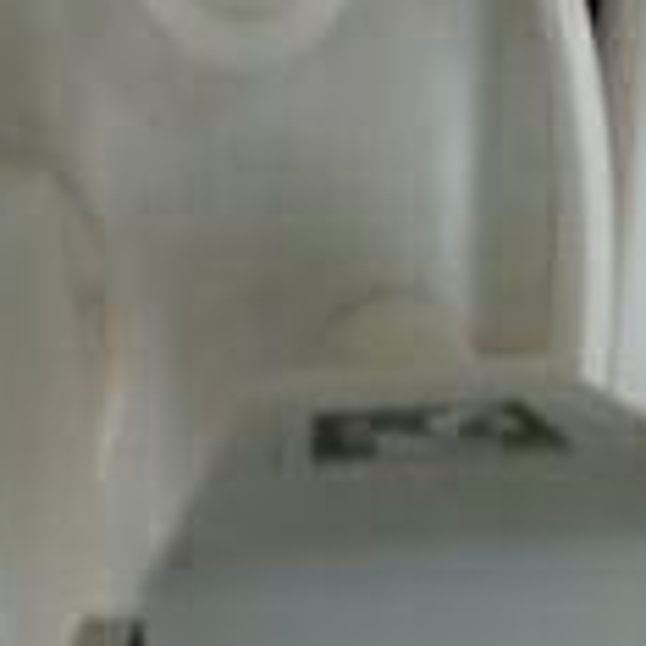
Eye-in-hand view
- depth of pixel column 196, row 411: 5.3 in
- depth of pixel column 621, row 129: 4.2 in
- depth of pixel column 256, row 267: 5.1 in
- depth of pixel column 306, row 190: 5.0 in
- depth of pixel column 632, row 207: 4.1 in
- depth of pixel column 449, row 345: 4.8 in
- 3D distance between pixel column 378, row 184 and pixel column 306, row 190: 0.4 in
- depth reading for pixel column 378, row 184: 4.9 in
